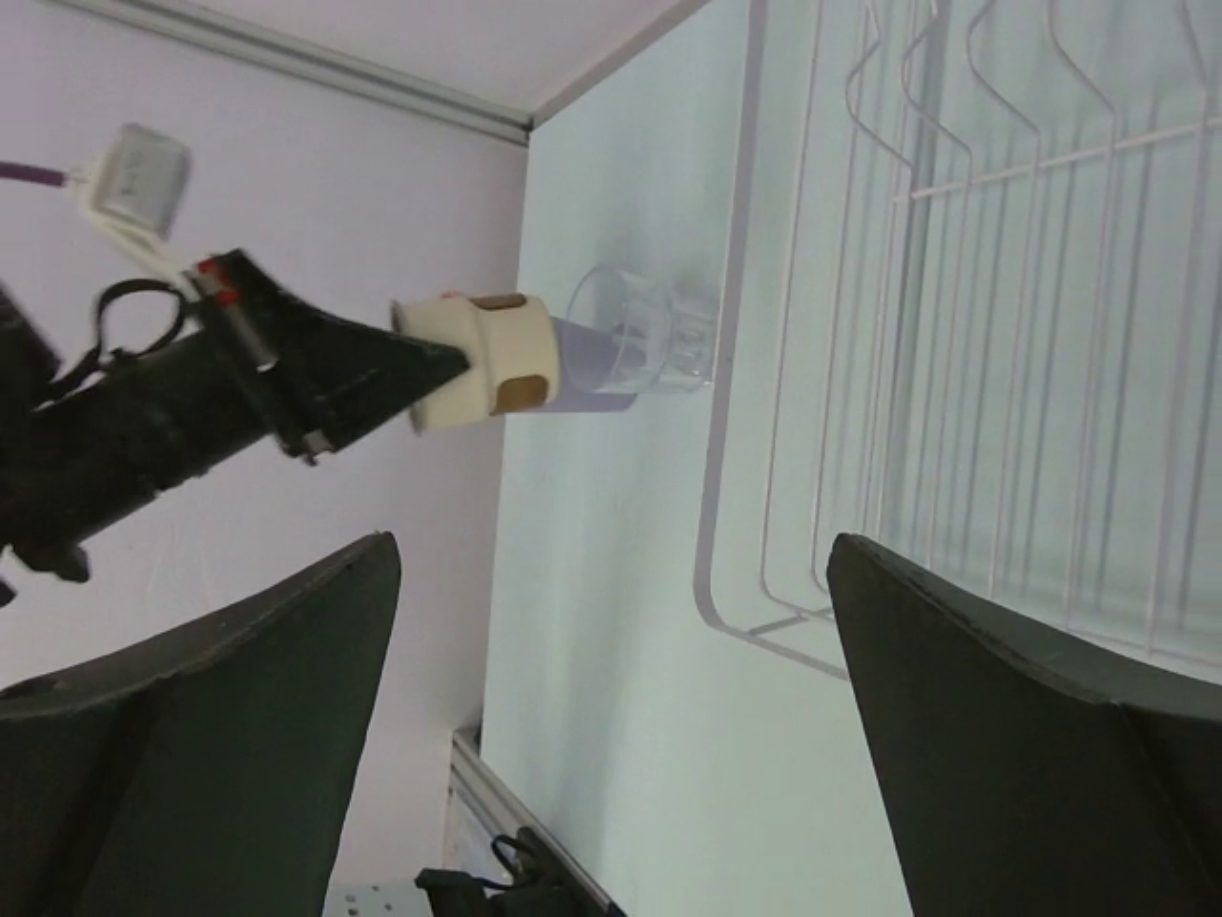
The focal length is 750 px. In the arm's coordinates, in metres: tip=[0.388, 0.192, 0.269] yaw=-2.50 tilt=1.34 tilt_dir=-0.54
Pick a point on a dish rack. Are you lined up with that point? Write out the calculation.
Dish rack: at (965, 373)
Spot straight below the gripper: (1187, 583)
Gap right in the picture ~ -0.075 m
Gap up in the picture ~ 0.105 m
Picture right, in the arm's axes = (cos(yaw), sin(yaw)) = (cos(-2.50), sin(-2.50)) = (-0.801, -0.598)
Picture up, in the arm's axes = (-sin(yaw), cos(yaw)) = (0.598, -0.801)
Move = gap right * picture right + gap up * picture up = -0.075 * (-0.801, -0.598) + 0.105 * (0.598, -0.801) = (0.123, -0.039) m
New position = tip + move = (0.388, 0.192) + (0.123, -0.039) = (0.511, 0.153) m
Distance to move = sqrt(0.123**2 + (-0.039)**2) = 0.129 m
Lined up (within 0.02 m)? 0.129 >= 0.02, so no
